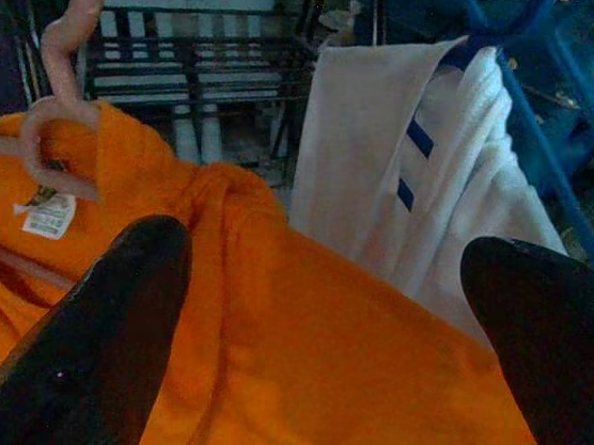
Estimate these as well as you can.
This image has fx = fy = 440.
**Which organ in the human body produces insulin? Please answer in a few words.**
The pancreas.

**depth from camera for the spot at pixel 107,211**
15.4 cm

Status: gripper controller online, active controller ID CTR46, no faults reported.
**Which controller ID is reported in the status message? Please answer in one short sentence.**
The reported controller ID is CTR46.

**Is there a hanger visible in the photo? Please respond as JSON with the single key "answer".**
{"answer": "yes"}

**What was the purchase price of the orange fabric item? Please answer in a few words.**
Cannot be determined from the photo.

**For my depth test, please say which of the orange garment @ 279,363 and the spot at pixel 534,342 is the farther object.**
The orange garment @ 279,363

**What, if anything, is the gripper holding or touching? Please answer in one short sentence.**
The gripper's fingers appear to be against or very near the orange fabric, but it is not clear that they are gripping it.

